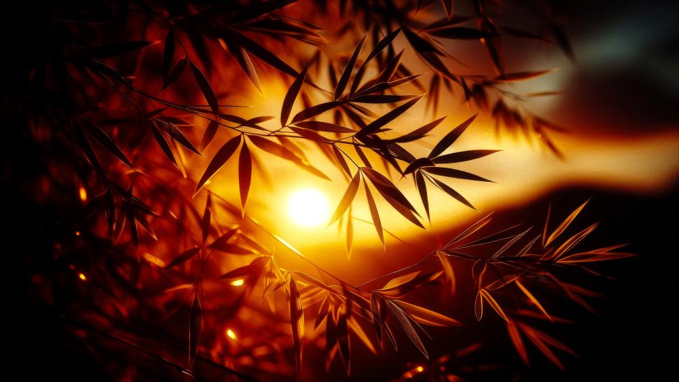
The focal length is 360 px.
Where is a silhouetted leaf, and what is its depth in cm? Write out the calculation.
Position in the image: (244, 174)
Opposite edges: (244, 213), (245, 142)
Size in the image = sqrt((245 - 244)^2 + (213 - 142)^2) = 71 px
Physical size: about 7.5 cm
Depth = focal length * physical size / size in the image = 360 * 7.5 / 71 = 38.0 cm
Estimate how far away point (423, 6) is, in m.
0.443
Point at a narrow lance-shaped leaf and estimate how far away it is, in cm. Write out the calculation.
Position in the image: (194, 330)
Opposite edges: (191, 367), (197, 293)
Size in the image = sqrt((197 - 191)^2 + (367 - 293)^2) = 74 px
Physical size: about 9.1 cm
Depth = focal length * physical size / size in the image = 360 * 9.1 / 74 = 44.3 cm
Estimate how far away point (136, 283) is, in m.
0.553
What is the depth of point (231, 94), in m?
0.496
